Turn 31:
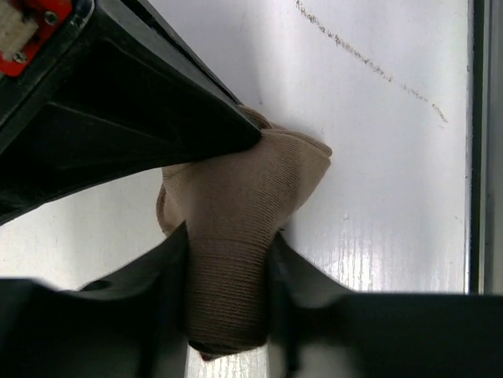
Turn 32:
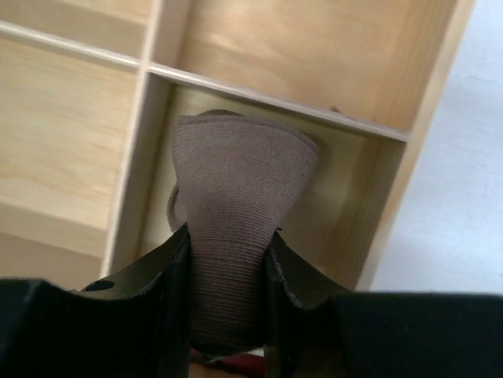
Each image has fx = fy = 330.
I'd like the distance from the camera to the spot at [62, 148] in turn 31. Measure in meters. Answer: Roughly 0.094 metres.
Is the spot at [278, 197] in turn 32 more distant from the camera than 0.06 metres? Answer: Yes
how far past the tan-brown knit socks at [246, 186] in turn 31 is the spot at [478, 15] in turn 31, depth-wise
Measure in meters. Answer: Roughly 0.025 metres.
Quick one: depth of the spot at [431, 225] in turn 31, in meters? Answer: It's about 0.148 metres away.
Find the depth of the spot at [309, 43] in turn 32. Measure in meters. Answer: Roughly 0.164 metres.
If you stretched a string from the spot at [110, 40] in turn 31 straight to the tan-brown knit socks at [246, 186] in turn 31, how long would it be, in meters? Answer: 0.065 metres or so.
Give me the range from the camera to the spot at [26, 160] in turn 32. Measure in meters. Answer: 0.174 metres.
